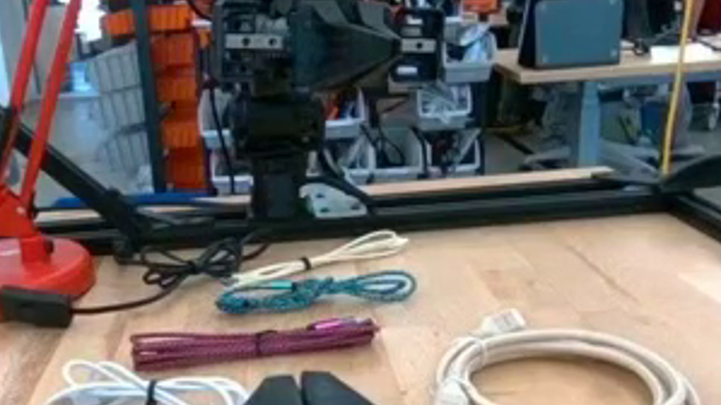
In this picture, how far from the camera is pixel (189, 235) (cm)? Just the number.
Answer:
73.2
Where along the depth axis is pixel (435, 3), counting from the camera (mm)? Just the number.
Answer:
2314
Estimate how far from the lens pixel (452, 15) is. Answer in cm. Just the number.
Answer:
234.1
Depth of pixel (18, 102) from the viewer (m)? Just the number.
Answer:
0.610
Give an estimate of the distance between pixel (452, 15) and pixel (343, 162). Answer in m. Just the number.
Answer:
0.514
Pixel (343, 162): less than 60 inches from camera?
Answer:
No.
